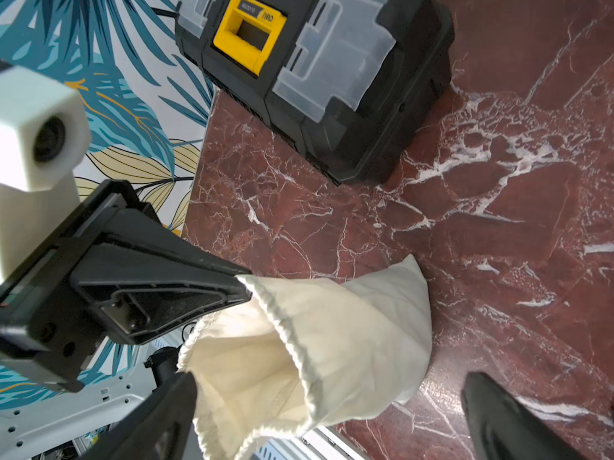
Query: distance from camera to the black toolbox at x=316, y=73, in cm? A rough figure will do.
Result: 29 centimeters
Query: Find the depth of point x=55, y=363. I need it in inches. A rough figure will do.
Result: 6 inches
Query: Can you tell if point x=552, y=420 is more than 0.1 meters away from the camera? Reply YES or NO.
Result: YES
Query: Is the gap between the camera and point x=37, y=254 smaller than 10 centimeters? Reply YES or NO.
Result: NO
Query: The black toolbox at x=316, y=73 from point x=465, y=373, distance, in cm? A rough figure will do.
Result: 38 centimeters
